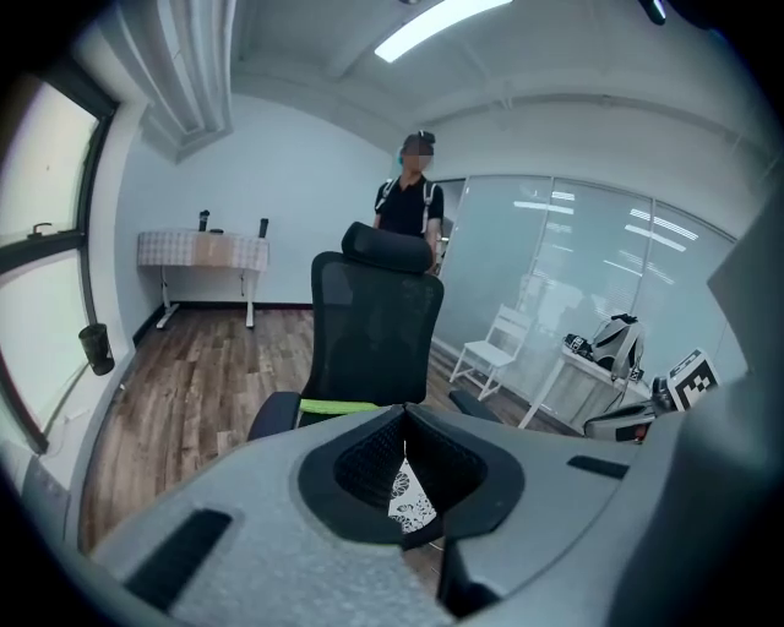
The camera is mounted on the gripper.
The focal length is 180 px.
From the image, the width of the backrest near (374, 316) is estimated at 437 millimetres.
The backrest near (374, 316) has a depth from the camera of 655 millimetres.
